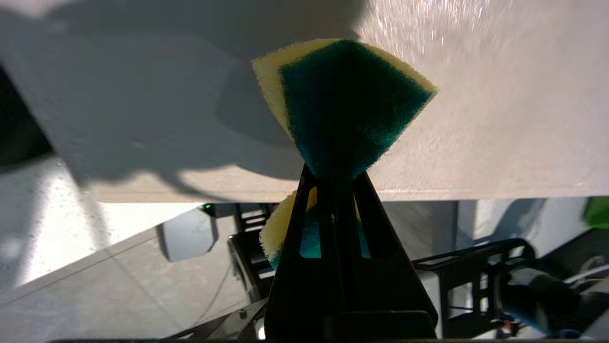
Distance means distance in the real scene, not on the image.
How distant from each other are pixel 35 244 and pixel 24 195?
4.9 centimetres

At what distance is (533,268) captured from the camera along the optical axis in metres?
0.51

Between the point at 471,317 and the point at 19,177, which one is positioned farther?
the point at 471,317

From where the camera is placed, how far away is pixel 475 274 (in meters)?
0.50

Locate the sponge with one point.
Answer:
[345,104]

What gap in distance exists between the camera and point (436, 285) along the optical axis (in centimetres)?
46.0

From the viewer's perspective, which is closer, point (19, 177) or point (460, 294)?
point (19, 177)

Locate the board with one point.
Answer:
[475, 118]

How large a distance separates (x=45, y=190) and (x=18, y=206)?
2.5 cm

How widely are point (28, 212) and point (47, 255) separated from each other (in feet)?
0.15

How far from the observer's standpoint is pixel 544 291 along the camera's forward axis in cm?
45.0

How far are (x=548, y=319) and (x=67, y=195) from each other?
598mm

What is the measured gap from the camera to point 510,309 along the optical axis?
486 millimetres

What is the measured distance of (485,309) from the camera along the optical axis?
1.702 ft

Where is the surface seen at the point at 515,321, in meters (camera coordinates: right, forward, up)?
(0.346, 0.499, -0.241)

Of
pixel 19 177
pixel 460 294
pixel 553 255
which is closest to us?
pixel 19 177

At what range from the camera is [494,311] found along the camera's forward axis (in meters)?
0.51

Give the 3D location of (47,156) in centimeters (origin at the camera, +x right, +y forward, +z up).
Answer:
(-20.7, 24.6, 1.4)

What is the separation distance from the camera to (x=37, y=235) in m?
0.27
